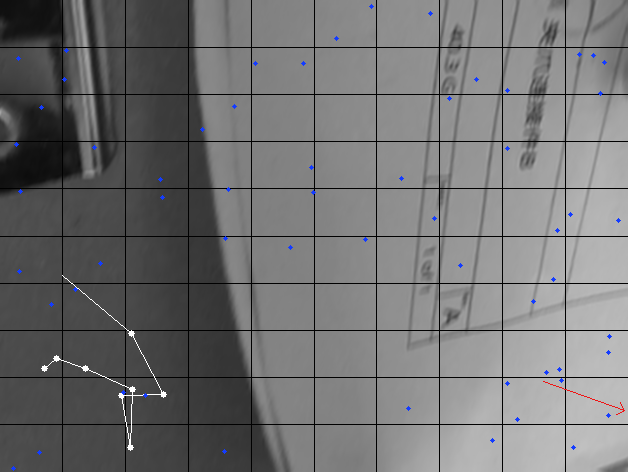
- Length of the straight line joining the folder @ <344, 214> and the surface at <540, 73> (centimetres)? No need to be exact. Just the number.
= 3
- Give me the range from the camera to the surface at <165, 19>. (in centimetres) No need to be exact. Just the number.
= 7
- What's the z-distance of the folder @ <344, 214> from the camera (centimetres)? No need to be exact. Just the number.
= 9
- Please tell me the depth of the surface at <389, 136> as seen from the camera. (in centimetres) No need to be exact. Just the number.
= 9
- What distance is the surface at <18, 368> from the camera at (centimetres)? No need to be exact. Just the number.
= 8
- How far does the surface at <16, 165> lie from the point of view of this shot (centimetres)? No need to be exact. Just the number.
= 7
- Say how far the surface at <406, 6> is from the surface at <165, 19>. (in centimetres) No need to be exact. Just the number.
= 3
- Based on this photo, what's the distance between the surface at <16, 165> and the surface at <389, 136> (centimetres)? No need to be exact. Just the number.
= 4
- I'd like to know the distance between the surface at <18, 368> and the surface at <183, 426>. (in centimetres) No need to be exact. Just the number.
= 2
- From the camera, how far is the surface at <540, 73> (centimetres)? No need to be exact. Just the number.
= 9
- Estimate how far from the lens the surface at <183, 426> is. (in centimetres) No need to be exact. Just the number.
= 9
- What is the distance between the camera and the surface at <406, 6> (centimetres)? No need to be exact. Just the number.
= 8
